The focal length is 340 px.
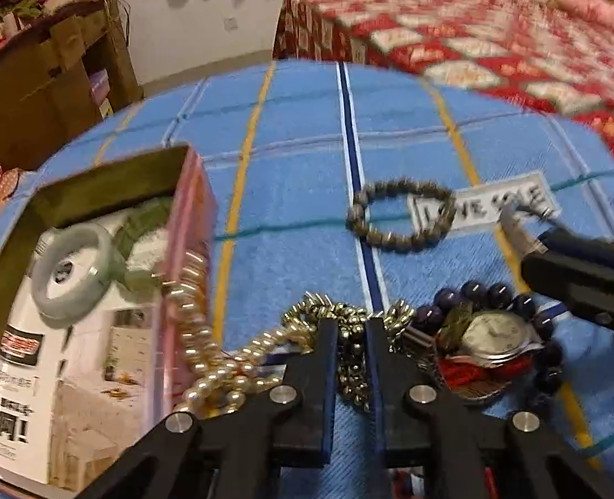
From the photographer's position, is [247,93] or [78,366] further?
[247,93]

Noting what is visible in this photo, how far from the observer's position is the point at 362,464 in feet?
0.36

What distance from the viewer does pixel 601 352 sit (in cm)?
11.0

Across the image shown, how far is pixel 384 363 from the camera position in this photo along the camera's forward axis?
0.302 feet

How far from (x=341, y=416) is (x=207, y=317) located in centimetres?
8.2

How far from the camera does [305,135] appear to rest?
0.25m

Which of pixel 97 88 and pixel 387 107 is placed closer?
pixel 387 107

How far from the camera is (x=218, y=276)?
182 millimetres

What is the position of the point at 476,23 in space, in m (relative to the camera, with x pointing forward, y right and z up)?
(0.532, 0.343, 0.481)

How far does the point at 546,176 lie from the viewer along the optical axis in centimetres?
18.1

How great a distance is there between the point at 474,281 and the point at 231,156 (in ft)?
0.62

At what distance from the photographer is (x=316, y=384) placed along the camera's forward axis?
84mm

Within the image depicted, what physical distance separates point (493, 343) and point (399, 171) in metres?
0.13

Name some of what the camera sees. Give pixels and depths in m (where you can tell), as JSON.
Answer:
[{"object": "grey bead bracelet", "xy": [399, 216]}, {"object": "pearl necklace", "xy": [202, 335]}, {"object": "wristwatch", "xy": [497, 335], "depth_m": 0.126}, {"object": "dark bead bracelet", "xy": [504, 297]}, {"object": "printed leaflet", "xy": [69, 384]}, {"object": "pale jade bangle", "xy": [69, 269]}]

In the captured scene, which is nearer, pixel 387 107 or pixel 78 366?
pixel 78 366

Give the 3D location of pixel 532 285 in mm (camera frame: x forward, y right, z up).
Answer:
(106, 84, -14)

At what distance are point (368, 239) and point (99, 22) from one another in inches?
71.32

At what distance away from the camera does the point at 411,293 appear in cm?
16.1
